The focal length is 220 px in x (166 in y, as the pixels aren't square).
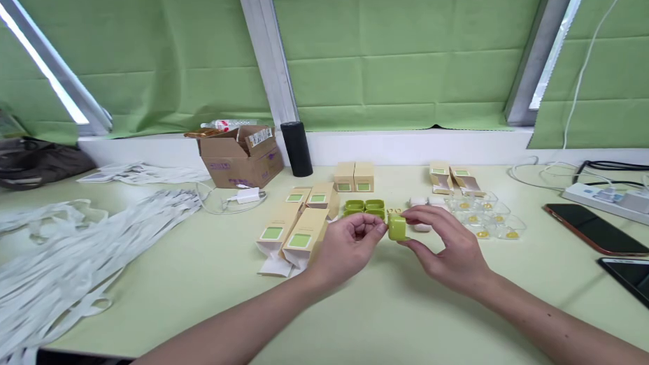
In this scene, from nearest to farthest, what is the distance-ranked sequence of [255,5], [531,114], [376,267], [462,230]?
[462,230], [376,267], [255,5], [531,114]

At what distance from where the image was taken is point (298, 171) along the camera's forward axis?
734 millimetres

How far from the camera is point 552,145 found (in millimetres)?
589

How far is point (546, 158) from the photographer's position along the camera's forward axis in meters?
0.624

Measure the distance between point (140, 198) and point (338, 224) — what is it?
0.659 m

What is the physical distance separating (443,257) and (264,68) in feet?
2.497

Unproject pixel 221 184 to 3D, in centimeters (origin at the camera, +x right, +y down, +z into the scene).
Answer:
(-30.0, 0.3, 71.0)

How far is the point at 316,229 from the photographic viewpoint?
43.0 cm

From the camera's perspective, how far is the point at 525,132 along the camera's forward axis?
1.974 ft

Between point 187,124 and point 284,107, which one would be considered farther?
point 187,124

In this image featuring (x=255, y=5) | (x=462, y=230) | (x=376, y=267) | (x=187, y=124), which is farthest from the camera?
(x=187, y=124)

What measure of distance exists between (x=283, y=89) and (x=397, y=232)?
0.648 m

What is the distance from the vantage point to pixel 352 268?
30.0 cm

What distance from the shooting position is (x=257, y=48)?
0.606 m

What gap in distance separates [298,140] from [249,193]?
23.4 centimetres

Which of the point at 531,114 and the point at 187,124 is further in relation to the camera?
the point at 187,124

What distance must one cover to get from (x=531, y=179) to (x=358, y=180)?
1.629ft

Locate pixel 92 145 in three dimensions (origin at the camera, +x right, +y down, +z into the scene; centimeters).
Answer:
(-90.6, -20.1, 97.3)

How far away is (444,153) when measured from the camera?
0.692 meters

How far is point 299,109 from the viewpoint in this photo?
75.8 cm

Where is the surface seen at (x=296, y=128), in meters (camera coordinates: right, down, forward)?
(-0.080, -0.205, 0.631)

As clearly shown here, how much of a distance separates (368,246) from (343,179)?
0.305 metres

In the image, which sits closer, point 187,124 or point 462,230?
point 462,230
